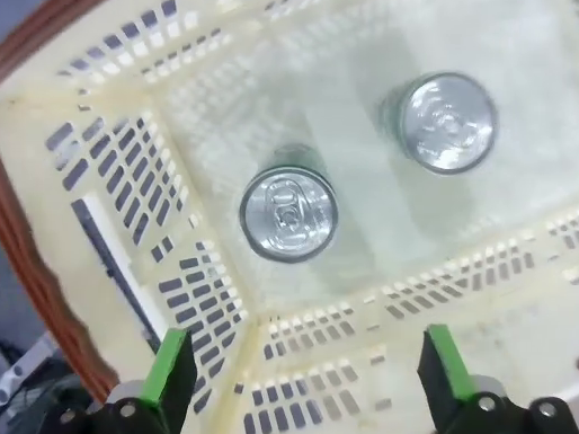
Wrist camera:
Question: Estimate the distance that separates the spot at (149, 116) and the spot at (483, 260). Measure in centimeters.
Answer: 29.2 cm

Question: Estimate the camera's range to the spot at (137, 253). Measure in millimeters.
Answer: 234 mm

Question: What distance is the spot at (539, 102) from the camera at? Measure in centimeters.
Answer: 29.0 cm

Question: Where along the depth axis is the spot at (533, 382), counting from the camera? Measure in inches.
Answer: 6.6 in

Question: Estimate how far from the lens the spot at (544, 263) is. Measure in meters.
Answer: 0.258 m

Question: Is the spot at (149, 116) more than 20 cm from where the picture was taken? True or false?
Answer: True

